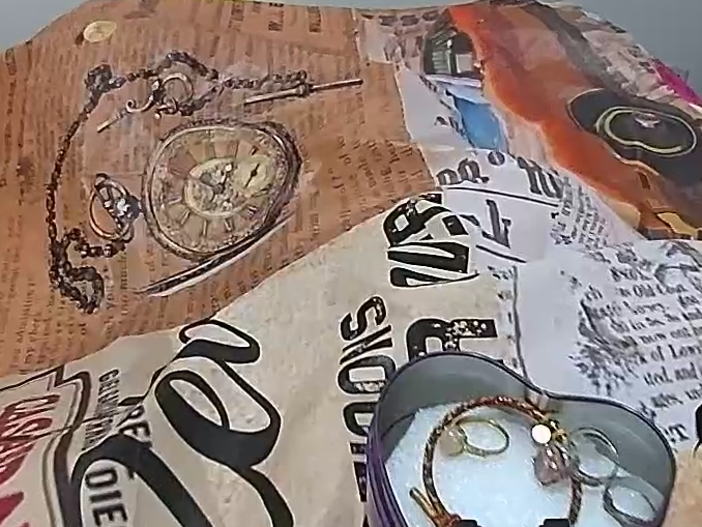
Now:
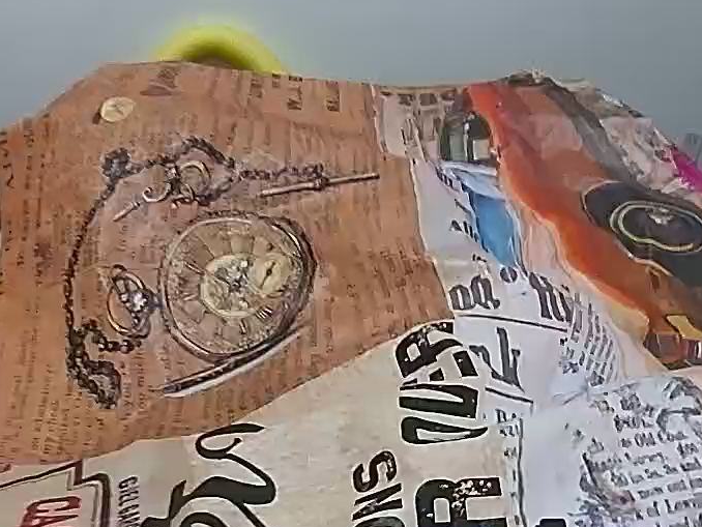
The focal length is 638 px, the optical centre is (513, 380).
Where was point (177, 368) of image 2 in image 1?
[161, 268]
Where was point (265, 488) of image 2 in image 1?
[249, 348]
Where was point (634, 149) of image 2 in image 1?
[618, 59]
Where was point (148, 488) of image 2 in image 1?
[129, 374]
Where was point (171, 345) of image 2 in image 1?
[155, 247]
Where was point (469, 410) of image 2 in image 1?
[460, 265]
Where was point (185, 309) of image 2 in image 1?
[169, 212]
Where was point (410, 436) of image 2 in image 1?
[399, 282]
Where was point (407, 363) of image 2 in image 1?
[395, 233]
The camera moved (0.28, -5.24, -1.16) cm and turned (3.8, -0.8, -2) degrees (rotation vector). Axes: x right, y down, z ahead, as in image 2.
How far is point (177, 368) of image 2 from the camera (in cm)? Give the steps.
Same point in image 1: (161, 268)
Lens distortion: too large to triangulate
Depth ≈ 42.2 cm
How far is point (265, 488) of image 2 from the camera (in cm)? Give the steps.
Same point in image 1: (249, 348)
Lens distortion: too large to triangulate
Depth ≈ 28.8 cm
